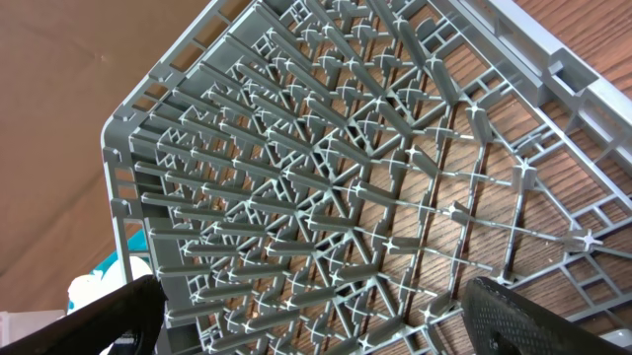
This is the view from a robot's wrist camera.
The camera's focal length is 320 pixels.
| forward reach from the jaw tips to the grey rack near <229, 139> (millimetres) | 370 |
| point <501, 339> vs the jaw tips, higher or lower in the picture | lower |
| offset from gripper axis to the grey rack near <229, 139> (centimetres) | left 12.3 and down 7.3 |
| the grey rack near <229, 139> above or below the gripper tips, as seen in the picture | above |
